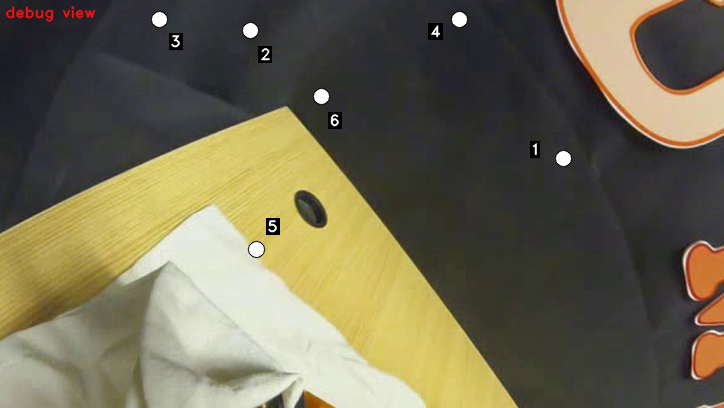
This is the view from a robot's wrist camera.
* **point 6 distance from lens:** 60cm
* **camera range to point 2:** 51cm
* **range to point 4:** 48cm
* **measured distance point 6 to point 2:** 16cm
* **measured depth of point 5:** 38cm
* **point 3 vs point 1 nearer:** point 3
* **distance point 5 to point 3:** 40cm
